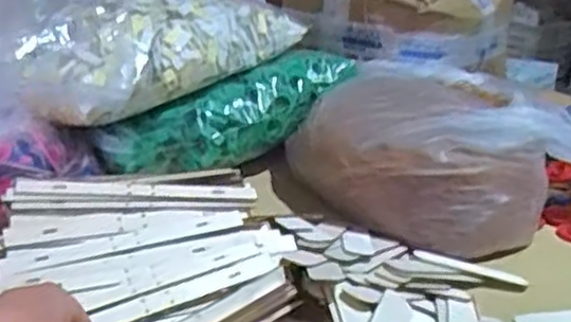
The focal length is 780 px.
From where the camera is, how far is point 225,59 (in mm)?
794

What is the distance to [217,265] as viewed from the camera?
0.613 meters

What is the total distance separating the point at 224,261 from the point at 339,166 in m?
0.171

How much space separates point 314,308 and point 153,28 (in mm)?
316

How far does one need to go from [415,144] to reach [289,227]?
0.137 m

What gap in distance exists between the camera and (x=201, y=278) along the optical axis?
1.971 ft

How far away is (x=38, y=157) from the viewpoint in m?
0.653

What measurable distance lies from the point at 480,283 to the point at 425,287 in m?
0.062

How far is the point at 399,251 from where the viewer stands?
711 mm

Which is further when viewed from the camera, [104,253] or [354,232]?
[354,232]

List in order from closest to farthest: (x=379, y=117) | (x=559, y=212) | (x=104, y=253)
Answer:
(x=104, y=253), (x=379, y=117), (x=559, y=212)

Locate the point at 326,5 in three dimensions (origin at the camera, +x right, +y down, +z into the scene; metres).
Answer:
(0.053, -0.201, 1.007)

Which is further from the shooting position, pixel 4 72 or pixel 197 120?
pixel 197 120

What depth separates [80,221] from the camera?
2.026 ft

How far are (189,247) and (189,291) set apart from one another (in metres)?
0.045

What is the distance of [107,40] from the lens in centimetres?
70.6

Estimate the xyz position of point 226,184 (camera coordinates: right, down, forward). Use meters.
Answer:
(-0.052, 0.021, 0.681)

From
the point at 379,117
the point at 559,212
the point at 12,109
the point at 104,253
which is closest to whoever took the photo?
the point at 104,253

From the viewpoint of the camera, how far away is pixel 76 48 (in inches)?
27.41

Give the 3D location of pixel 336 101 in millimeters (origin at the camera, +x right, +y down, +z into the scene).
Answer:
(53, -62, 805)

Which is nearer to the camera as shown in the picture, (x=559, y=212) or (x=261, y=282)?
(x=261, y=282)

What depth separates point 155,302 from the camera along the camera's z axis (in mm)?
578

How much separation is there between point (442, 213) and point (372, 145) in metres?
0.088
